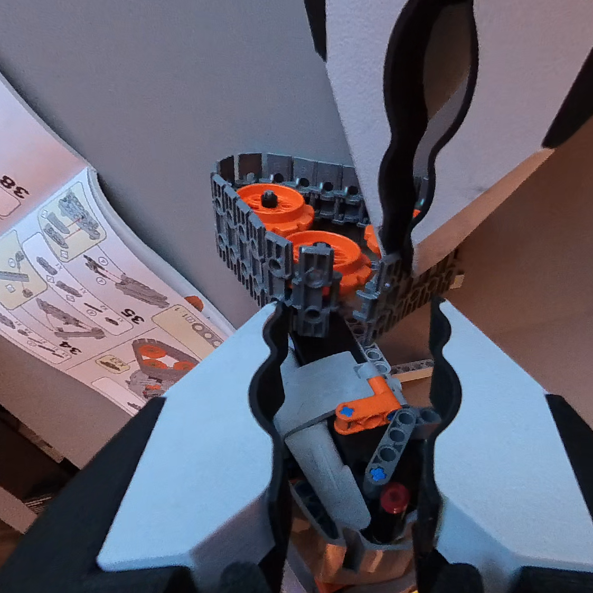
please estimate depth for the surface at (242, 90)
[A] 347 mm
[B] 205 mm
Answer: B
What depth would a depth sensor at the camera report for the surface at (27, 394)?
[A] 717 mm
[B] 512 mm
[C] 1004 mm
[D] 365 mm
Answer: D
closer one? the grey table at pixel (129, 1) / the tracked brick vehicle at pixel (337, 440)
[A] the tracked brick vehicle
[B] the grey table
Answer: A
